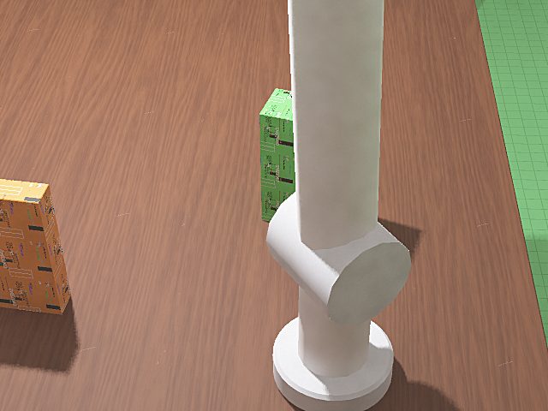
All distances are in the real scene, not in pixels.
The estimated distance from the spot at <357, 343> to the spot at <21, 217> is 15.6 in.
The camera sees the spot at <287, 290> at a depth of 48.2 in.
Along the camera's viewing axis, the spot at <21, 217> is 43.4 in out.
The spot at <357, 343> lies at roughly 41.3 in from the camera.
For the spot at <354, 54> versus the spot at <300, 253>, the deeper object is the spot at <300, 253>.
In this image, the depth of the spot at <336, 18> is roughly 30.8 in.
